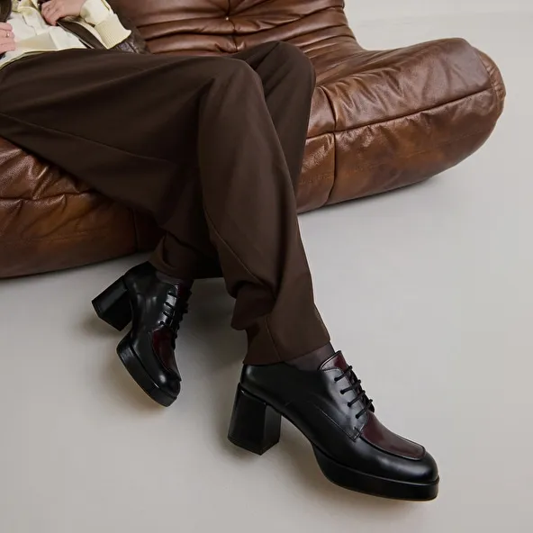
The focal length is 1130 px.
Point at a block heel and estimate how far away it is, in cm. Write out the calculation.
Pixel: (253, 423)
Edges: (238, 386), (265, 451)
Apparent size = sqrt((265 - 238)^2 + (451 - 386)^2) = 70 px
Physical size: about 8.1 cm
Depth = focal length * physical size / apparent size = 1130 * 8.1 / 70 = 130.8 cm
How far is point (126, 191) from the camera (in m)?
1.47
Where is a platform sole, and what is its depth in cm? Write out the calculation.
Pixel: (266, 436)
Edges: (233, 414), (433, 499)
Apparent size = sqrt((433 - 233)^2 + (499 - 414)^2) = 217 px
Physical size: about 24.9 cm
Depth = focal length * physical size / apparent size = 1130 * 24.9 / 217 = 129.7 cm
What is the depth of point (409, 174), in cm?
179.7
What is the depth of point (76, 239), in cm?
156.9
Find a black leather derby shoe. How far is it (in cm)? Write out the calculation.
Pixel: (331, 428)
Edges: (241, 379), (438, 485)
Apparent size = sqrt((438 - 241)^2 + (485 - 379)^2) = 224 px
Physical size: about 24.9 cm
Depth = focal length * physical size / apparent size = 1130 * 24.9 / 224 = 125.6 cm
